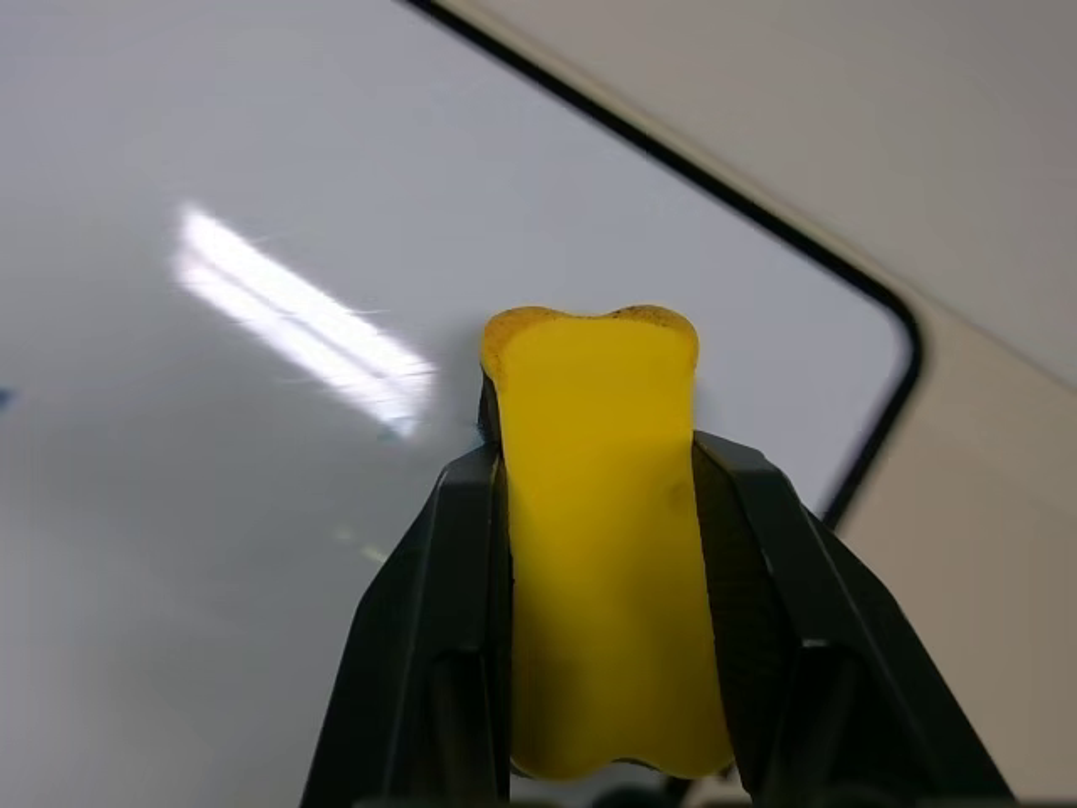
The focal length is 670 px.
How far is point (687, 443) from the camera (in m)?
0.10
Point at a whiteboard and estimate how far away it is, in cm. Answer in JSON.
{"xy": [253, 219], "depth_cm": 12.7}
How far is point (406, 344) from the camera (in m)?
0.13
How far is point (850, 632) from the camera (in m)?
0.06
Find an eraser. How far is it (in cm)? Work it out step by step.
Location: (603, 547)
Edge pixels: (589, 317), (622, 760)
Size in the image = sqrt((622 - 589)^2 + (760 - 317)^2) = 444 px
Actual size: about 6.2 cm
Depth = focal length * actual size / size in the image = 670 * 6.2 / 444 = 9.4 cm
